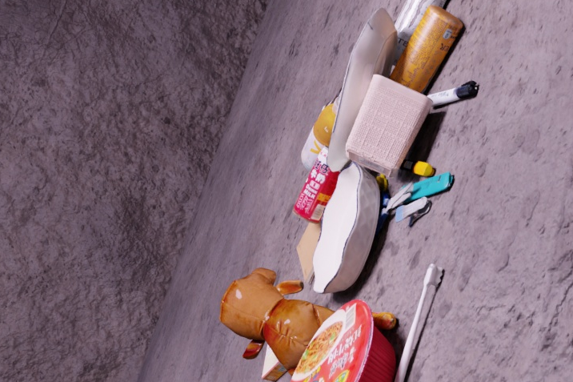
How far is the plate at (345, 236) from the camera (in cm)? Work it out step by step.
Opposite edges: (362, 167), (330, 293)
Real size across the line of sight ≈ 19.6 cm
Apparent size = √((362 − 330)² + (293 − 167)²) = 130 px
Focal length ≈ 730 px
Depth = focal length × real size / apparent size = 730 × 19.6 / 130 = 110.1 cm
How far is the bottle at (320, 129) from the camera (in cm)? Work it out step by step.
Opposite edges: (339, 98), (304, 167)
Real size across the line of sight ≈ 14.2 cm
Apparent size = √((339 − 304)² + (167 − 98)²) = 77 px
Depth = focal length × real size / apparent size = 730 × 14.2 / 77 = 134.6 cm
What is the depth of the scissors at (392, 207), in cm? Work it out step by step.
Opposite edges: (413, 184), (377, 226)
Real size across the line of sight ≈ 7.9 cm
Apparent size = √((413 − 377)² + (226 − 184)²) = 55 px
Depth = focal length × real size / apparent size = 730 × 7.9 / 55 = 104.9 cm
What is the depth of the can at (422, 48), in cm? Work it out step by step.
Opposite edges: (448, 11), (406, 86)
Real size across the line of sight ≈ 12.7 cm
Apparent size = √((448 − 406)² + (86 − 11)²) = 86 px
Depth = focal length × real size / apparent size = 730 × 12.7 / 86 = 107.8 cm
